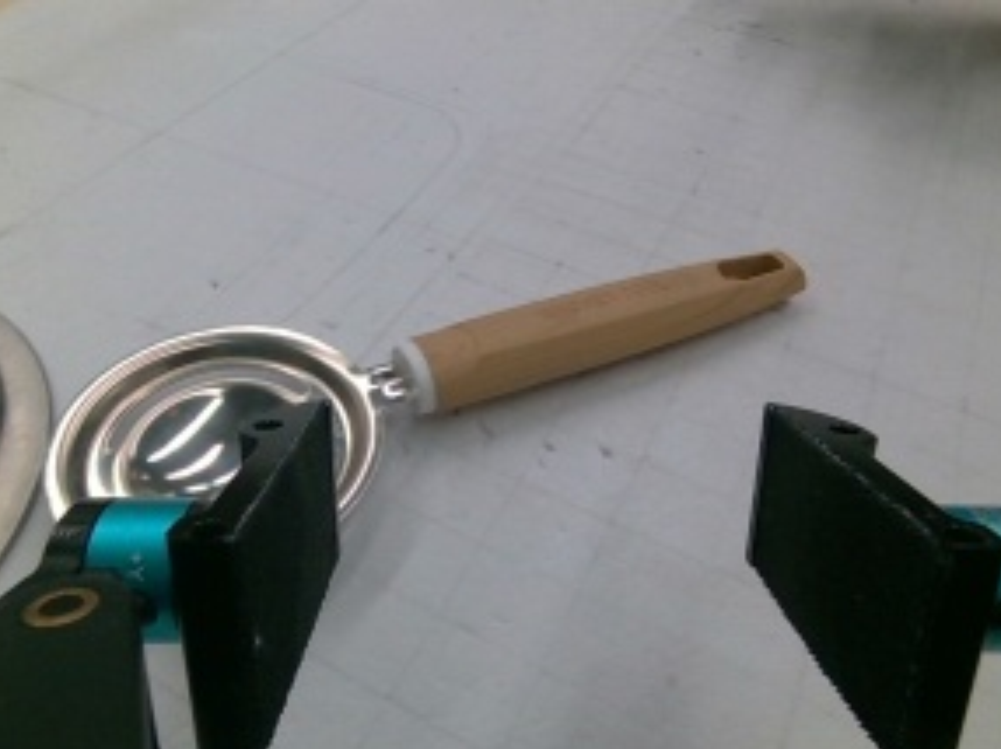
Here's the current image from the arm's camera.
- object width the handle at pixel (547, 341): 0.019m
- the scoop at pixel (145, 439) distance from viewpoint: 0.177m
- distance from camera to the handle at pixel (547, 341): 0.192m
